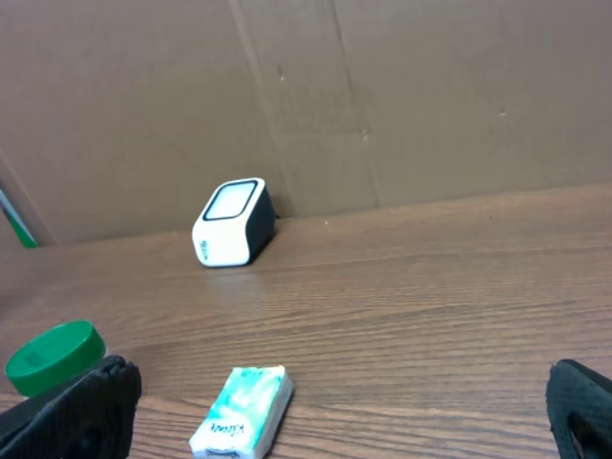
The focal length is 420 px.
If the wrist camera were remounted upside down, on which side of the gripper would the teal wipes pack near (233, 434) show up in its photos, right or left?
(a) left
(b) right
(b)
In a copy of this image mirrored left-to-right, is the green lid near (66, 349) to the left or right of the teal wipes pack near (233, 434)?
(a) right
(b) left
(a)
